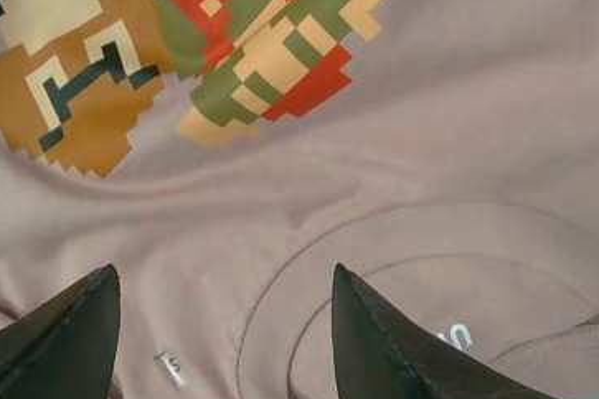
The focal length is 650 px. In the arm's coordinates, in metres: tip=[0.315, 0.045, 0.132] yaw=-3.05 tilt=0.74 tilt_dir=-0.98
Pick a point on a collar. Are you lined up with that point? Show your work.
Collar: pixel (448, 305)
Where the gripper would land, going straight down: (359, 183)
Error right in the picture ≈ 0.037 m
Error up in the picture ≈ -0.047 m
Picture right, in the arm's axes = (cos(yaw), sin(yaw)) = (cos(-3.05), sin(-3.05)) = (-0.996, -0.091)
Picture up, in the arm's axes = (-sin(yaw), cos(yaw)) = (0.091, -0.996)
Move = error right × picture right + error up × picture up = 0.037 × (-0.996, -0.091) + (-0.047) × (0.091, -0.996) = (-0.041, 0.043) m
Goal = tip + move = (0.315, 0.045) + (-0.041, 0.043) = (0.274, 0.088) m
Length of the move = √((-0.041)² + 0.043²) = 0.059 m
Lined up (within 0.02 m)? 0.059 ≥ 0.02, so no
